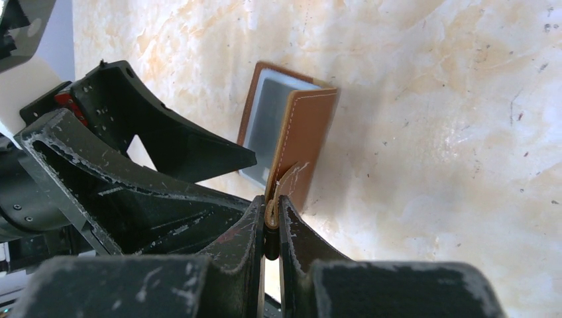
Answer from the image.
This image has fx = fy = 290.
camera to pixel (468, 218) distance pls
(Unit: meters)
0.157 m
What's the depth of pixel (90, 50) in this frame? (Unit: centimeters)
53.1 cm
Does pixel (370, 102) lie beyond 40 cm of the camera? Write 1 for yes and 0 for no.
0
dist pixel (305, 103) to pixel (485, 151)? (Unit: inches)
3.9 in
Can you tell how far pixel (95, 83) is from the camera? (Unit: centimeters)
17.2 cm
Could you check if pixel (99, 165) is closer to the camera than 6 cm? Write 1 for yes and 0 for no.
0
